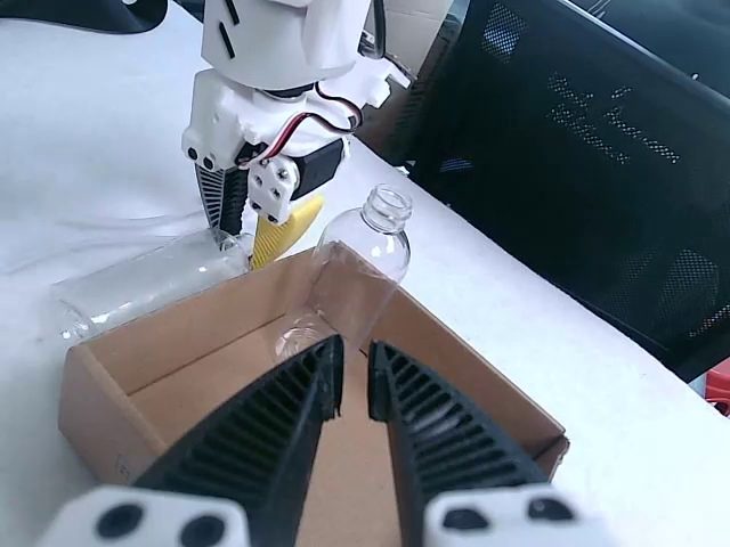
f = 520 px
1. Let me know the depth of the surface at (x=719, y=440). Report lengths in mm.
395
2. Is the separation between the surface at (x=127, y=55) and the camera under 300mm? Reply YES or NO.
NO
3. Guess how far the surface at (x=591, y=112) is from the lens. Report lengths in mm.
507
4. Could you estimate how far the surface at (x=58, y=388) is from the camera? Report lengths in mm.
228
